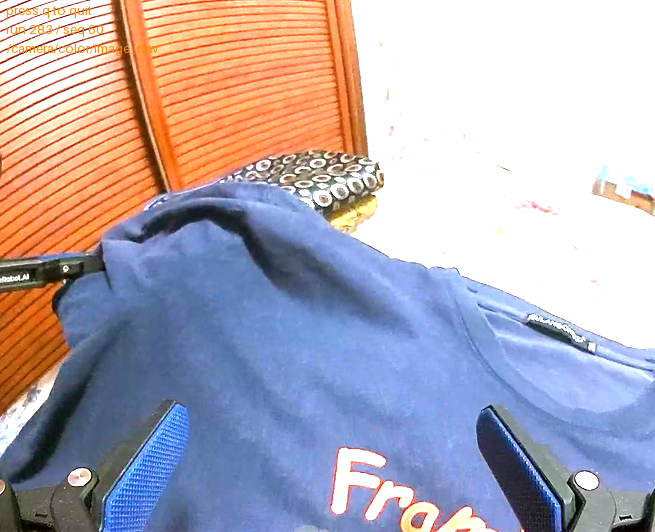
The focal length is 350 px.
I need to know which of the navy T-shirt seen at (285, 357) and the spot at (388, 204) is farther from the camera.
the spot at (388, 204)
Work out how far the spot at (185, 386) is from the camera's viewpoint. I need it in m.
approx. 0.185 m
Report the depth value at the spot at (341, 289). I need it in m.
approx. 0.235 m
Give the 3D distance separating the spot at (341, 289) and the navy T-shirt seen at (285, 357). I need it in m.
approx. 0.060 m
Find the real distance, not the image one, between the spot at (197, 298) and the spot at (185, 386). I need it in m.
approx. 0.056 m
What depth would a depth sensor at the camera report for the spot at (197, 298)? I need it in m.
approx. 0.211 m
